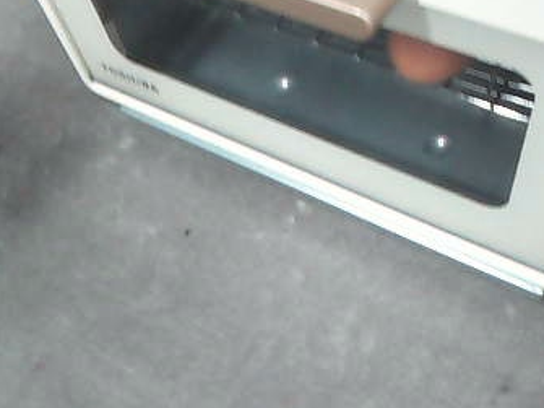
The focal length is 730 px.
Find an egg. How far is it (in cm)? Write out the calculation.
Pixel: (424, 62)
Edge pixels: (388, 51), (456, 74)
Size in the image = √((456 - 388)² + (74 - 51)²) = 72 px
Real size ≈ 2.8 cm
Depth = focal length · real size / size in the image = 730 · 2.8 / 72 = 28.4 cm
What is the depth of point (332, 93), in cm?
42.4
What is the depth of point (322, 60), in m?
0.435
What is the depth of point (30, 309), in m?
0.408
